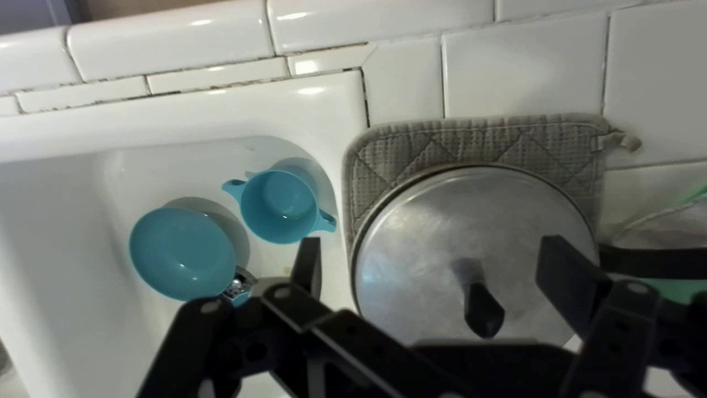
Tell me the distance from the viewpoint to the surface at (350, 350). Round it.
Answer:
Its depth is about 8 cm.
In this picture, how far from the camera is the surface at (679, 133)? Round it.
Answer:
Roughly 29 cm from the viewpoint.
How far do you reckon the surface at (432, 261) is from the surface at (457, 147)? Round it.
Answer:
Looks like 9 cm.
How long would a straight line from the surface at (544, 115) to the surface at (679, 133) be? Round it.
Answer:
Somewhere around 10 cm.
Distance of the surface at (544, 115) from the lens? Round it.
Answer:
It's 29 cm away.
